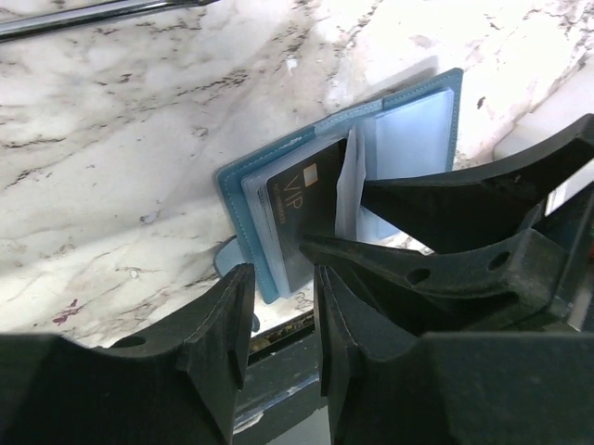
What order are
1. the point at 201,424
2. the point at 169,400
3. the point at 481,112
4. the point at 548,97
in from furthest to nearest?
the point at 548,97 > the point at 481,112 > the point at 201,424 > the point at 169,400

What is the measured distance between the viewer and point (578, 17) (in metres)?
0.286

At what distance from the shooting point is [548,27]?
269mm

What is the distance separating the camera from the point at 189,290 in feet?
0.655

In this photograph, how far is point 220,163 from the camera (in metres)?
0.171

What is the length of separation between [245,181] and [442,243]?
11.5 centimetres

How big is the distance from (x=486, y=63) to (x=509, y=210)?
138 mm

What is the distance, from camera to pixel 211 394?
0.091 meters

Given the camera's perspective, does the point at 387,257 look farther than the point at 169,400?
Yes

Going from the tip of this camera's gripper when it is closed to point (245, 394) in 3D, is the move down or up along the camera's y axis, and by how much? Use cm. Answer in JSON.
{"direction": "down", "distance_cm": 11.3}

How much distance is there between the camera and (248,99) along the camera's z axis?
0.164 m

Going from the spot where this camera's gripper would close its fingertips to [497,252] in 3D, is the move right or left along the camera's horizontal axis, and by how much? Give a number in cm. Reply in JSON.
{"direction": "right", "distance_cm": 6.8}

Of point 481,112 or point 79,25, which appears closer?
point 79,25

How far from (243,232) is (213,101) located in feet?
0.228

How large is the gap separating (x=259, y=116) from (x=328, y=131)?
0.040 meters

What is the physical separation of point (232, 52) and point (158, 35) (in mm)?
30

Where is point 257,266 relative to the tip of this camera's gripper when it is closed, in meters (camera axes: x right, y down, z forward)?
(-0.018, 0.004, 0.064)

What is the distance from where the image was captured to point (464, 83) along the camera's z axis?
0.805ft

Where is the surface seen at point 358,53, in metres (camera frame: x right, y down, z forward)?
(0.030, -0.089, 0.185)

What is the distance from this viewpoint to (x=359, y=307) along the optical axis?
0.097m

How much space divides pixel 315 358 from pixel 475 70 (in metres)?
0.257

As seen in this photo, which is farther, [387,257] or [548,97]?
[548,97]

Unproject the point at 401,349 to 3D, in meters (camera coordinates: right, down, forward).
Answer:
(0.018, 0.022, 0.066)

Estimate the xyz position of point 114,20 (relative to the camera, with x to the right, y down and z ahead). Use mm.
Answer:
(-63, -70, 122)

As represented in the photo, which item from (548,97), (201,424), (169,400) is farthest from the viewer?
(548,97)

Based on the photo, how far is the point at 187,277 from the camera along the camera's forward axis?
0.194m

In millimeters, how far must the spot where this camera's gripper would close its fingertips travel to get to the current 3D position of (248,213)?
51
